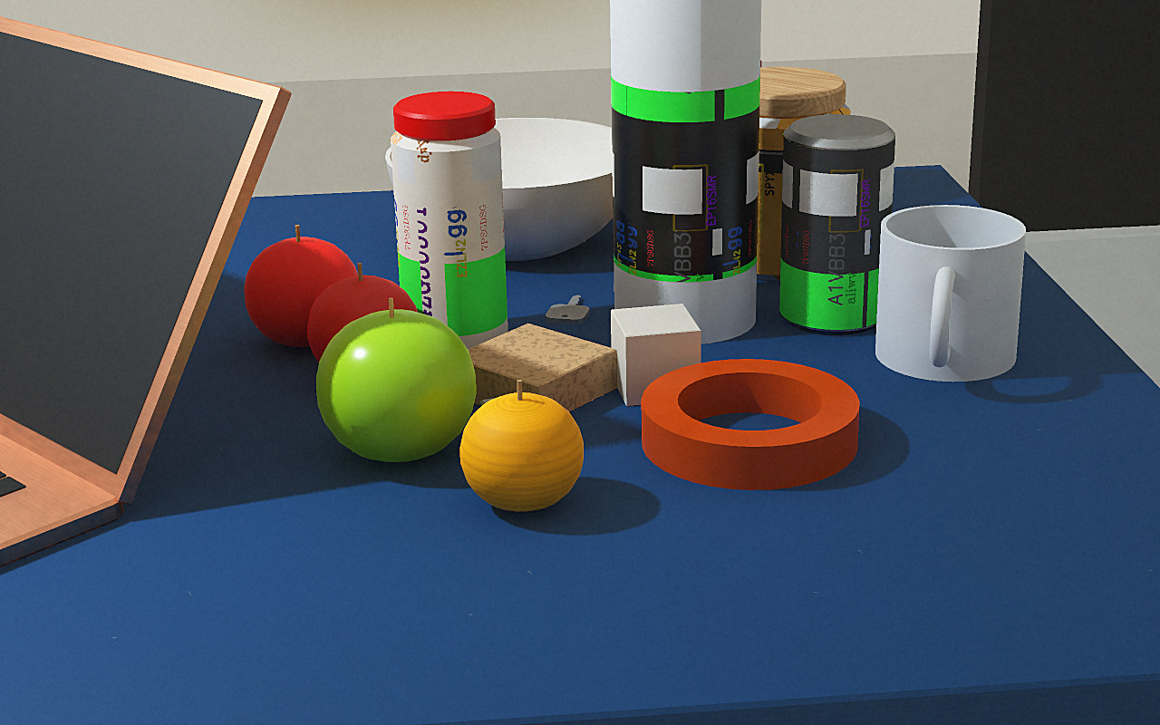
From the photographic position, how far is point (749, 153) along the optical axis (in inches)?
41.75

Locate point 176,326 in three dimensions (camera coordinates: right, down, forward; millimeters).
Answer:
(-199, -18, 893)

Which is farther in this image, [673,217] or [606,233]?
[606,233]

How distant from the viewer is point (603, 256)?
1240mm

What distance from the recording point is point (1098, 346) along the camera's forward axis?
1.071m

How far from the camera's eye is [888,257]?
3.370 feet

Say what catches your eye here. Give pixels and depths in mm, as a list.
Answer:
- jar (451,211): 1030 mm
- box (544,366): 996 mm

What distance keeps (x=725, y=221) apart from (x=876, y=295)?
0.351 ft

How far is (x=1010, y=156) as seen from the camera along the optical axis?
12.604ft

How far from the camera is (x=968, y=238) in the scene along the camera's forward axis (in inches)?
42.22

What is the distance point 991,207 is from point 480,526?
3.175 metres

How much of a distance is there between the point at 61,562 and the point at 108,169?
0.740 ft

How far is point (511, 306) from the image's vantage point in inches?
45.39

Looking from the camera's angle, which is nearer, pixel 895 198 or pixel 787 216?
pixel 787 216

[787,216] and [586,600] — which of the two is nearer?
[586,600]

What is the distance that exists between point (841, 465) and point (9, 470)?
423 mm

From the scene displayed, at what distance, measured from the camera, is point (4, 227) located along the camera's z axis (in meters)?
1.006

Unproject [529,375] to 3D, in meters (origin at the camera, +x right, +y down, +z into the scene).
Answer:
(-0.027, 0.007, 0.984)
